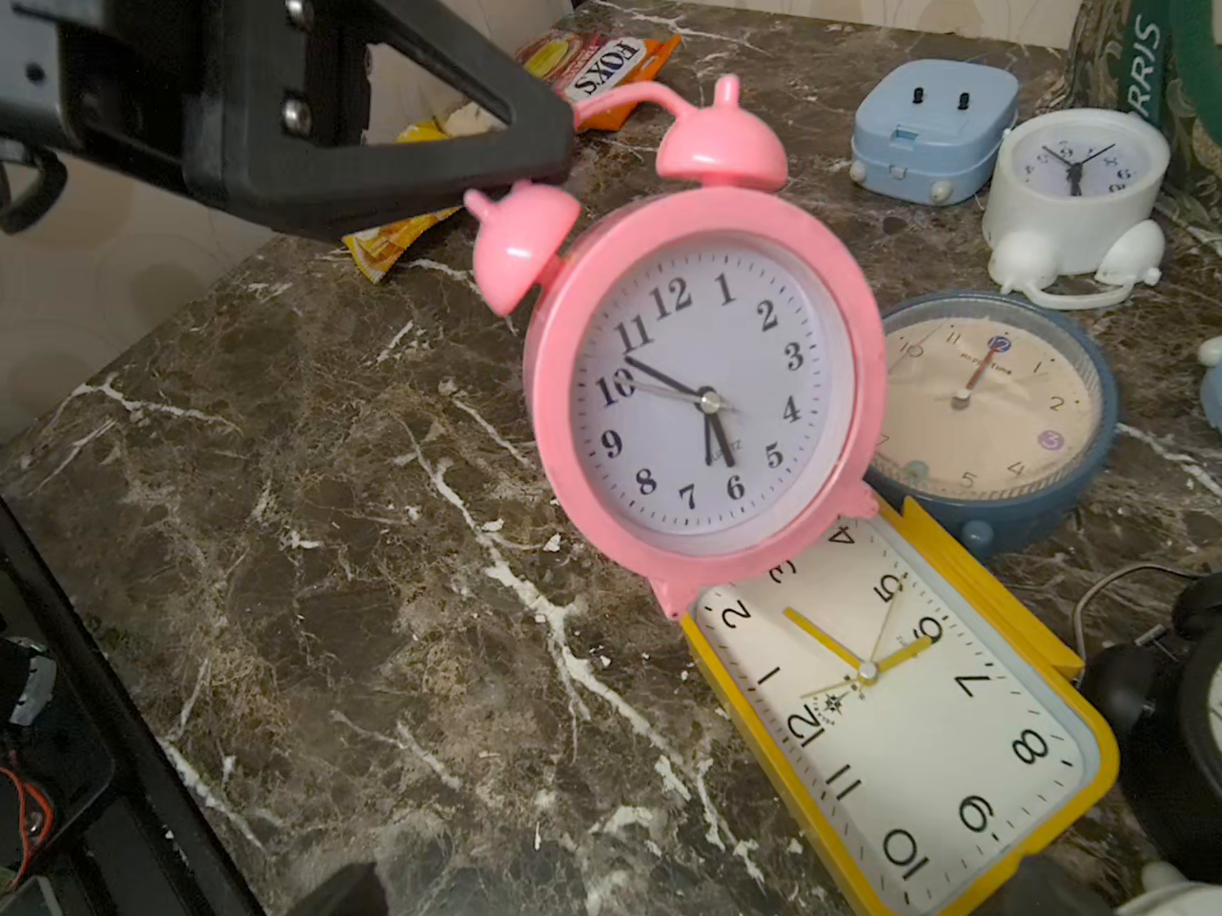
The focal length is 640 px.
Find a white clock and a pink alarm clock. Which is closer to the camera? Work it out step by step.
White clock: at (1082, 163), depth ≈ 36.1 cm
Pink alarm clock: at (707, 381), depth ≈ 18.8 cm
Comparison: 18.8 < 36.1
Closer: pink alarm clock
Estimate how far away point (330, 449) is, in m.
0.406
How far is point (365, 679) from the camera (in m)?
0.315
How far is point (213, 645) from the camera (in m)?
0.345
